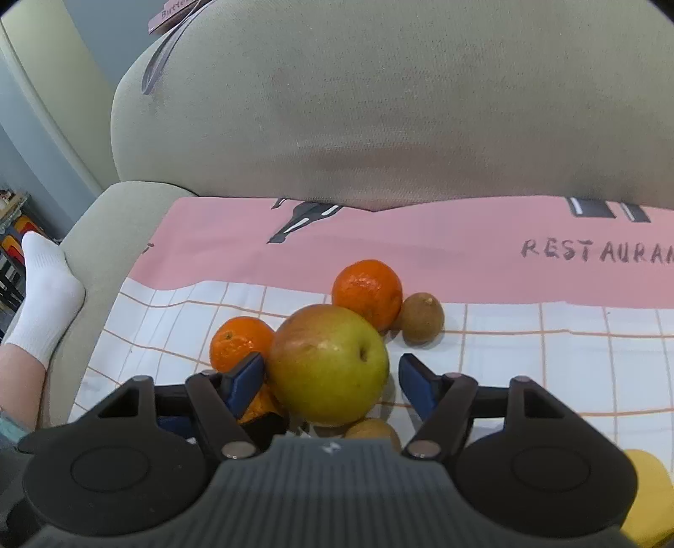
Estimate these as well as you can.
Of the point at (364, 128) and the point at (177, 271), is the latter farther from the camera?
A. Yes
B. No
A. Yes

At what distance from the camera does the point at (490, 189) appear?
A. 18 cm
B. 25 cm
B. 25 cm

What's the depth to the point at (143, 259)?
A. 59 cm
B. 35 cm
B. 35 cm

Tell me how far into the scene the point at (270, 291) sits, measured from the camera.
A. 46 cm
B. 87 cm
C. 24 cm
C. 24 cm

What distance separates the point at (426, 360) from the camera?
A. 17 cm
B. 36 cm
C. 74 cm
A. 17 cm

